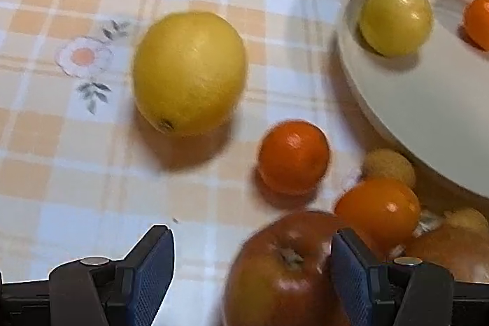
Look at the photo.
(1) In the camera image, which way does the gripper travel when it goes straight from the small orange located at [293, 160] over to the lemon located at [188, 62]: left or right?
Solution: left
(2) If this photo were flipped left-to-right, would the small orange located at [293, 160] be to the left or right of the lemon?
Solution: left
